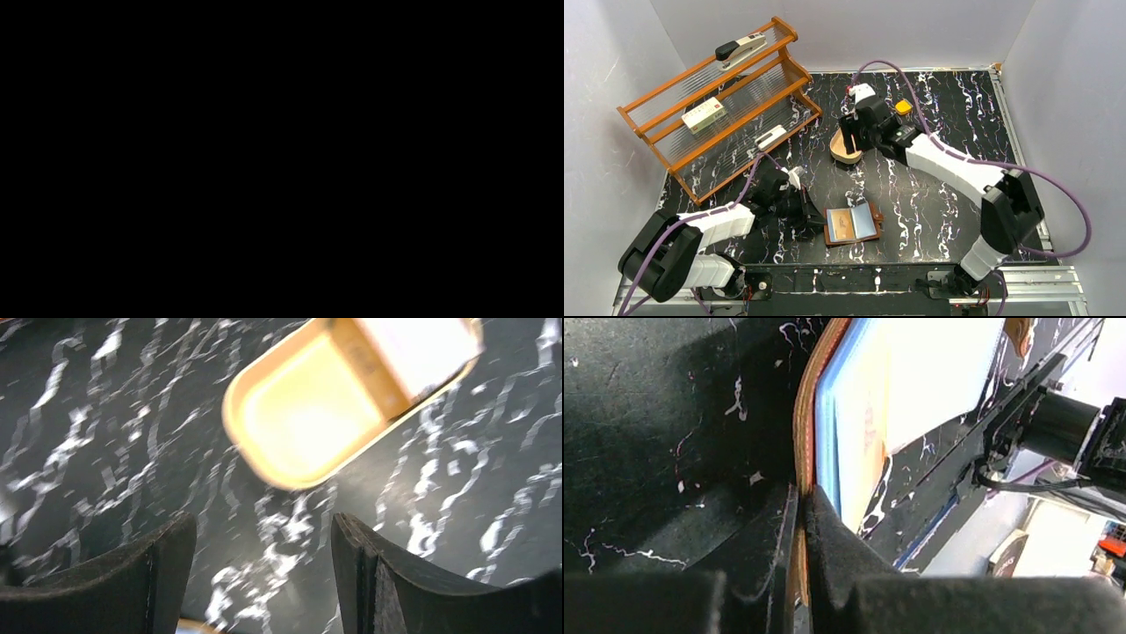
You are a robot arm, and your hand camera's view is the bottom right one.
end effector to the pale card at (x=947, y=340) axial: 69 mm
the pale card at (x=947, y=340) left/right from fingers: 58 mm right
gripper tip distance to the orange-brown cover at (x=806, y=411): 37 mm
